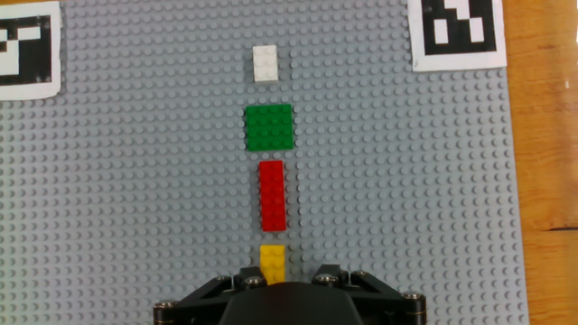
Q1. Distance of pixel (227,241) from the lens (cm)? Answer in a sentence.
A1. From the viewpoint of this photo, pixel (227,241) is 28.0 cm away.

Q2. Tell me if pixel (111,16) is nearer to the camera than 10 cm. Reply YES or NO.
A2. NO

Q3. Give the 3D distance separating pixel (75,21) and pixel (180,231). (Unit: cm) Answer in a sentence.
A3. Taking depth into account, pixel (75,21) and pixel (180,231) are 17.0 cm apart.

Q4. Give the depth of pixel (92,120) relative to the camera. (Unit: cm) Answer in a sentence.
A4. Measured from the camera, pixel (92,120) is 28.9 cm away.

